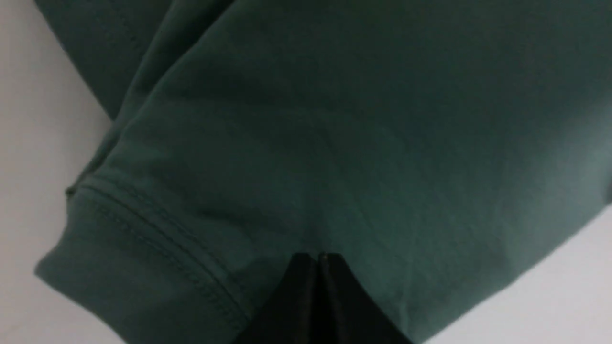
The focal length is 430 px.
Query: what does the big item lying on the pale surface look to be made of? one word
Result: Fabric
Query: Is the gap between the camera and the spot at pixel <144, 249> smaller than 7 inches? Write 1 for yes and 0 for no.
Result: 1
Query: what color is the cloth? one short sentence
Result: The cloth is dark green.
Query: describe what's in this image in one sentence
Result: A rumpled dark green cloth item with a stitched edge lies on a pale surface, with a dark pointed shape at the bottom of the frame.
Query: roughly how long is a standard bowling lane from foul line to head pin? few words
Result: About 60 feet (18 m)
